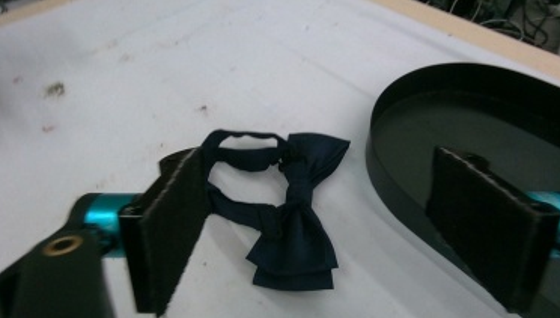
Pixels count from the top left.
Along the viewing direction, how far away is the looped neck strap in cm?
19.6 centimeters
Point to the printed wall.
not visible
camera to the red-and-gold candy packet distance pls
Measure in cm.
red-and-gold candy packet not found
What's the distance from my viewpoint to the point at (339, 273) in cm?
19.4 centimeters
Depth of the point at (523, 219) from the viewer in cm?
6.5 centimeters
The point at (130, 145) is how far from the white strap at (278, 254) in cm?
not visible
